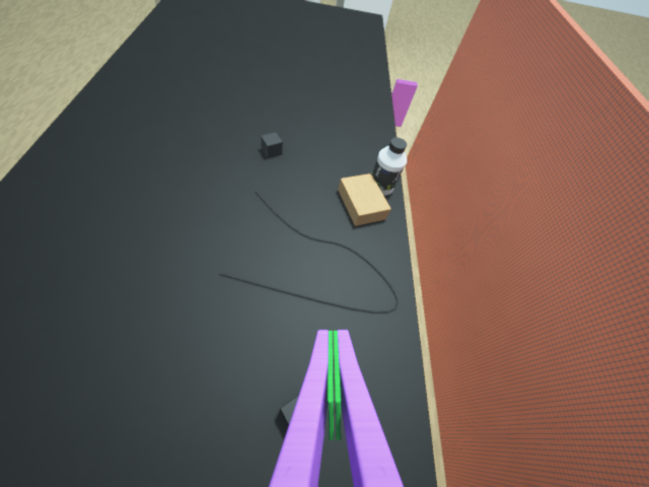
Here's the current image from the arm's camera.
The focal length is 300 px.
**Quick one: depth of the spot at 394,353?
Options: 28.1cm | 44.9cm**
44.9cm

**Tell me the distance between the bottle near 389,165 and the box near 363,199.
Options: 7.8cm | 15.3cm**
7.8cm

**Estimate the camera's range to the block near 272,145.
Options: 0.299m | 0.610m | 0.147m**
0.610m

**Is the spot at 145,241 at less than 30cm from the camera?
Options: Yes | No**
No

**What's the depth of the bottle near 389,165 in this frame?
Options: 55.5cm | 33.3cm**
55.5cm

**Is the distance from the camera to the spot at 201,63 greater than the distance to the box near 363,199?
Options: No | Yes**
Yes

